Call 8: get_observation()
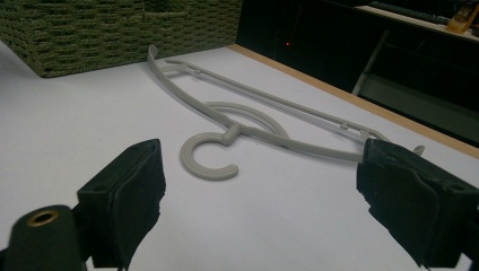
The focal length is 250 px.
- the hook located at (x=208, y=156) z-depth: 25.2 cm
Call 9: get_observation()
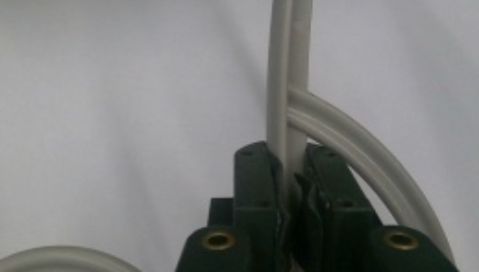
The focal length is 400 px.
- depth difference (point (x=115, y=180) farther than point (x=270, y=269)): 12.3 cm
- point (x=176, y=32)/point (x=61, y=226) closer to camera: point (x=61, y=226)
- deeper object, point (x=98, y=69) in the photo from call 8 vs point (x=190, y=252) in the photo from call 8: point (x=98, y=69) in the photo from call 8
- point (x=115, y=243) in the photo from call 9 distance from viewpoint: 18.4 cm
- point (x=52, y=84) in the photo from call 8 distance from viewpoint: 30.4 cm
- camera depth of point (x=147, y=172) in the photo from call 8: 7.7 cm
